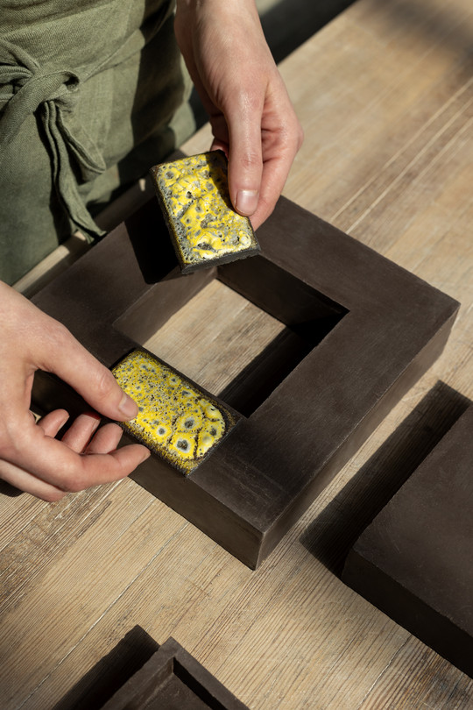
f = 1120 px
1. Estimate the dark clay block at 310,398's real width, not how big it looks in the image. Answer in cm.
21.5 cm
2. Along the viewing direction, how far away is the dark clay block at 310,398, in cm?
61.0 cm
